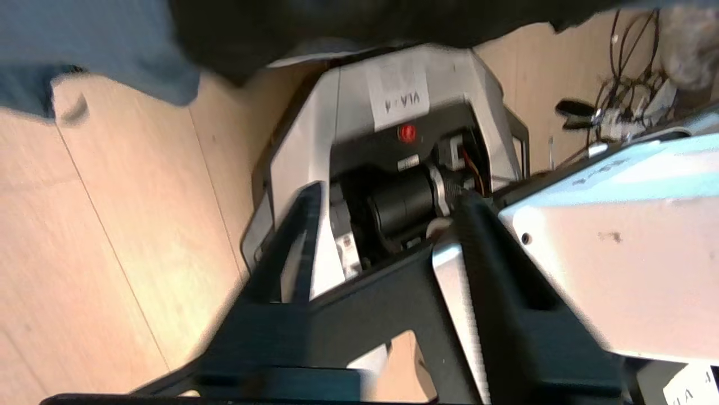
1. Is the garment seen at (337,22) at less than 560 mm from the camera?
yes
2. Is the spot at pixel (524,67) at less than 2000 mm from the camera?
yes
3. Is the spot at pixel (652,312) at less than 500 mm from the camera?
yes
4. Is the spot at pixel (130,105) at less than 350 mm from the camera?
no
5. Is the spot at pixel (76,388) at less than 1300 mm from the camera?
yes
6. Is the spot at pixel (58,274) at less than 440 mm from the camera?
no
